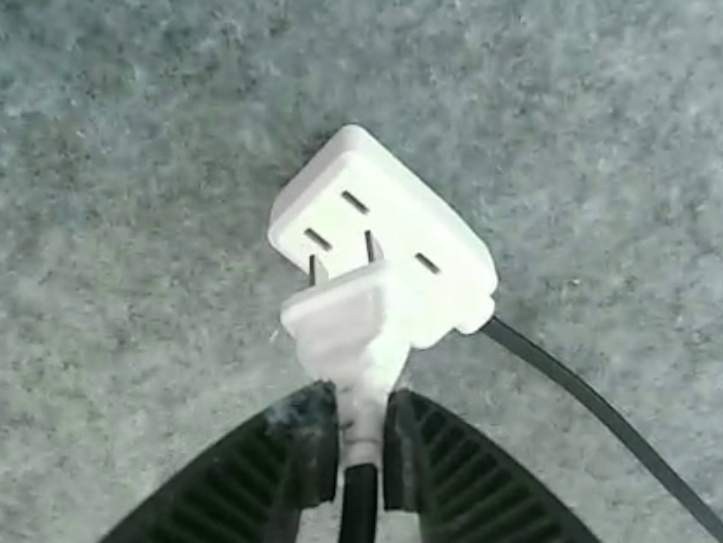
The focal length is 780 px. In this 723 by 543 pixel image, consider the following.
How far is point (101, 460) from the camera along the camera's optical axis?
0.22 m

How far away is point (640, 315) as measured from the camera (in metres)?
0.20

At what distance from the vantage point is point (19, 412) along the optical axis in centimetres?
21.6

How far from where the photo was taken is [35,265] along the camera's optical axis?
0.20m

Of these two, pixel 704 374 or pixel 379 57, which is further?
pixel 704 374

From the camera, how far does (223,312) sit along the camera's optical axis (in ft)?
0.66

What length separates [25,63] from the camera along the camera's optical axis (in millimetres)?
177

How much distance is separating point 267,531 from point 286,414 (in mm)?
25

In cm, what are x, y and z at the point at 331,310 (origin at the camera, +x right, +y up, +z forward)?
(-0.5, -0.7, 14.0)

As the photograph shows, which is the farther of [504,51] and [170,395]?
[170,395]

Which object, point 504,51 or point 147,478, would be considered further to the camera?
point 147,478

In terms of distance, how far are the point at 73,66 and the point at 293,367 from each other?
0.293 ft

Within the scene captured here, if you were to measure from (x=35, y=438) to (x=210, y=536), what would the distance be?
14.4 cm

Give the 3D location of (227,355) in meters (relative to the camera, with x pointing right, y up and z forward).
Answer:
(-0.035, -0.022, 0.208)

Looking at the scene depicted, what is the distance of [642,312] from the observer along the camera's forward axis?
199mm

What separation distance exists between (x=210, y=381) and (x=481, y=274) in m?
0.08

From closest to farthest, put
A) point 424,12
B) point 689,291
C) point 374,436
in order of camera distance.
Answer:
point 374,436 < point 424,12 < point 689,291

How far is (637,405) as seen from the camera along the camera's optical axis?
8.31 inches

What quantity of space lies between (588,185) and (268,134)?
7.7cm

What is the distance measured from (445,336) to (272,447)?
9.8 centimetres

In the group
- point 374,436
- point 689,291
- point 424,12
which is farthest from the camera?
point 689,291

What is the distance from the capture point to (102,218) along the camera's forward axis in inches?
7.56

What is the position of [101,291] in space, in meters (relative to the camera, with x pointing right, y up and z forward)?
(-0.065, -0.005, 0.200)
